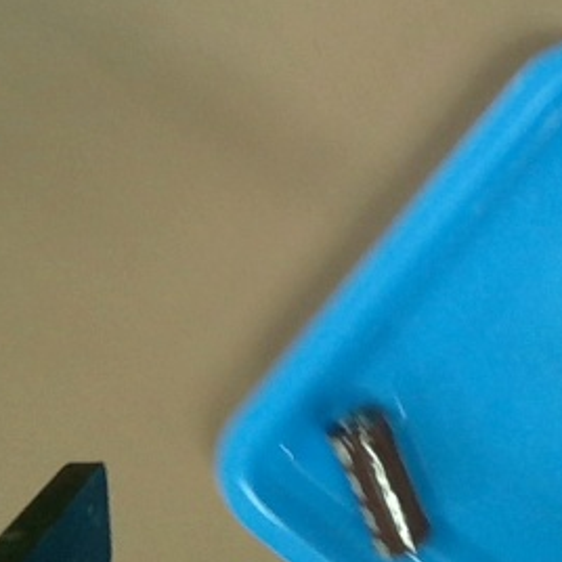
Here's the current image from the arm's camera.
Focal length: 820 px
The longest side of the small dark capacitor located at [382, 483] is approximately 6.6 centimetres.
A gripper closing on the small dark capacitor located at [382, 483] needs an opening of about 2.5 centimetres.
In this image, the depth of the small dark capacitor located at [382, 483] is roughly 35.7 centimetres.
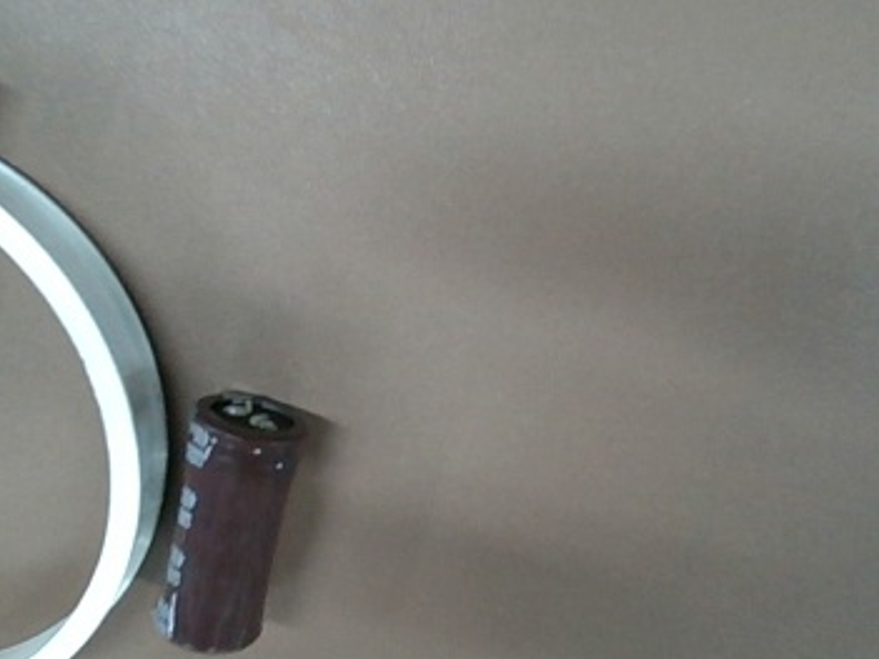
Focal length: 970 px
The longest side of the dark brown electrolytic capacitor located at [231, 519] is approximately 6.7 centimetres.
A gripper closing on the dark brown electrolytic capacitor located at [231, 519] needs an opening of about 2.6 centimetres.
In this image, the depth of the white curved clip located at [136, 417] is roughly 24.4 centimetres.
